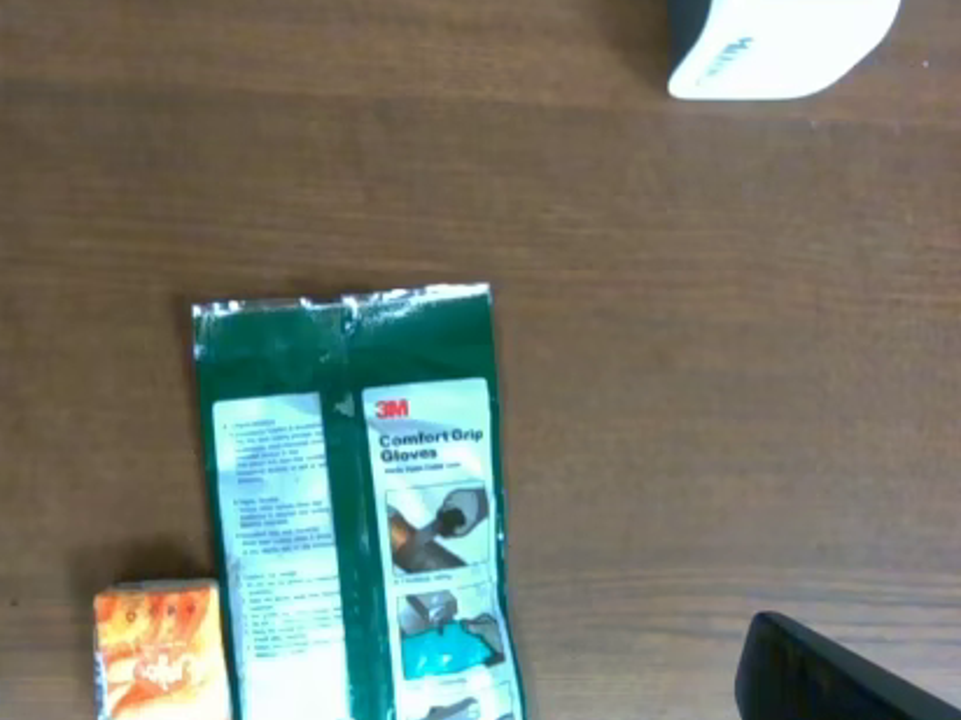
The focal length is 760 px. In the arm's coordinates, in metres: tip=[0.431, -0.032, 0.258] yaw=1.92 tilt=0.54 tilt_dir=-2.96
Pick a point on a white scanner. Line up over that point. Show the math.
White scanner: pixel (775, 31)
Going straight down, the gripper lands at: (313, 506)
Gap right in the picture: about 0.201 m
Gap up in the picture: about 0.215 m
Picture right, in the arm's axes = (cos(yaw), sin(yaw)) = (cos(1.92), sin(1.92)) = (-0.342, 0.940)
Picture up, in the arm's axes = (-sin(yaw), cos(yaw)) = (-0.940, -0.342)
Move = gap right * picture right + gap up * picture up = 0.201 * (-0.342, 0.940) + 0.215 * (-0.940, -0.342) = (-0.271, 0.115) m
New position = tip + move = (0.431, -0.032) + (-0.271, 0.115) = (0.160, 0.083) m
Length of the move = sqrt((-0.271)^2 + 0.115^2) = 0.294 m
Lined up already (within 0.02 m)? 0.294 >= 0.02, so no
